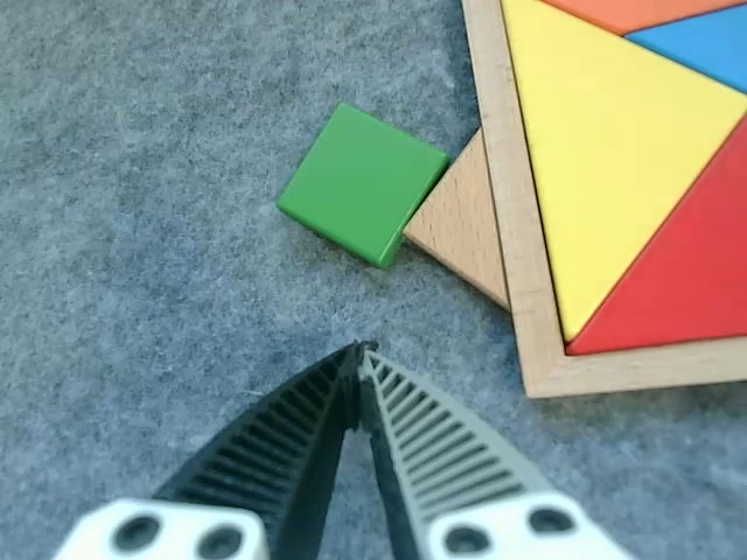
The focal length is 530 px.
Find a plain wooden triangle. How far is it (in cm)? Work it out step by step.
Location: (466, 229)
Edges: (404, 233), (495, 219)
Size in pixels = √((495 − 404)² + (233 − 219)²) = 92 px
Actual size ≈ 2.4 cm
Depth = focal length × actual size ÷ size in pixels = 530 × 2.4 ÷ 92 = 13.8 cm
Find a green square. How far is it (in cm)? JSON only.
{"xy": [362, 184], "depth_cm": 14.5}
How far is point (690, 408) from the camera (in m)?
0.125
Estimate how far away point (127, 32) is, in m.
0.193
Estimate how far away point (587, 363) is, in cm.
12.3
